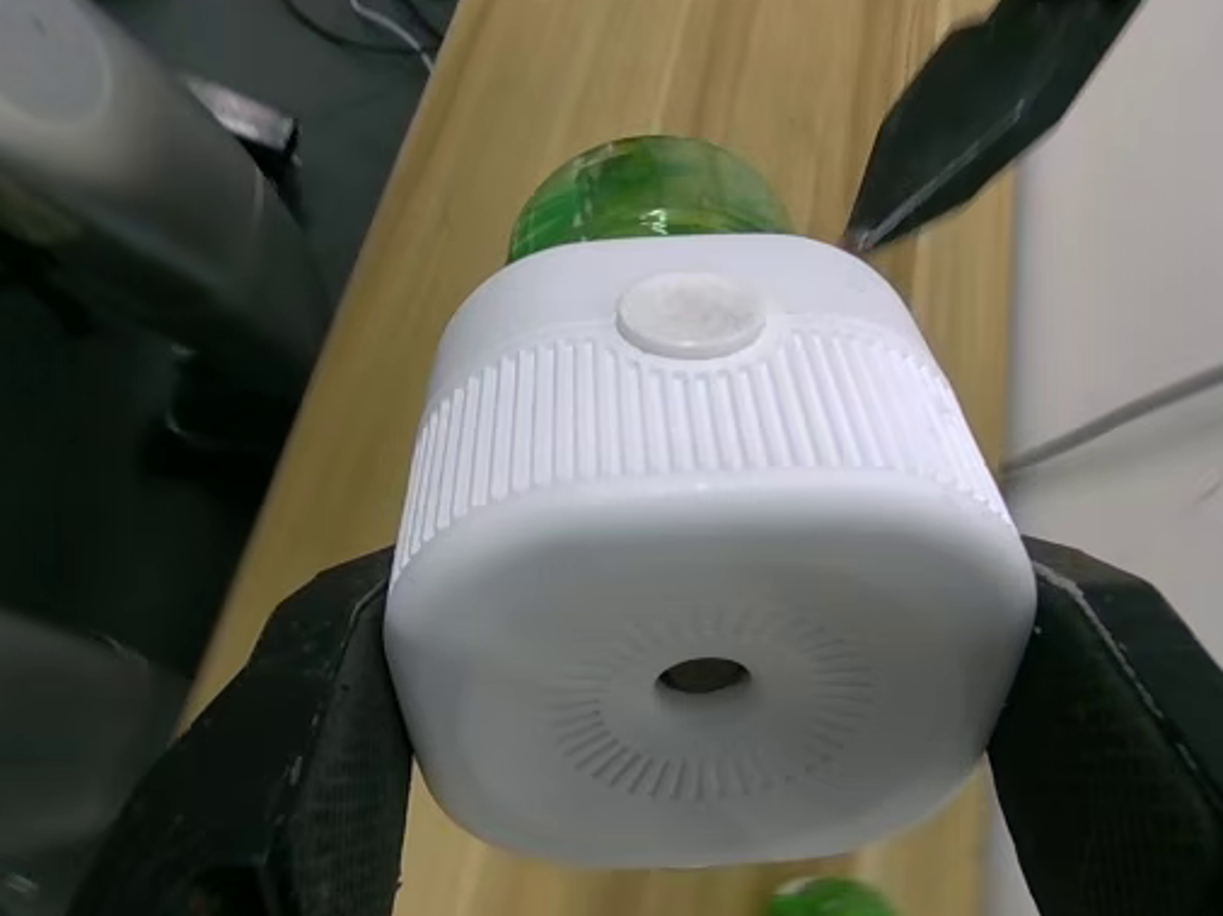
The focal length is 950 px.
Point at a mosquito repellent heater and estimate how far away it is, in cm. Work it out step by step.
Location: (711, 610)
Edge pixels: (413, 459), (1030, 579)
Size in pixels = √((1030 - 413)² + (579 - 459)²) = 629 px
Physical size ≈ 5.4 cm
Depth = focal length · physical size / size in pixels = 950 · 5.4 / 629 = 8.2 cm
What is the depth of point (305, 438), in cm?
30.8
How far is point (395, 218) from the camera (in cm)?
34.3
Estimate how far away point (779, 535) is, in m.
0.072
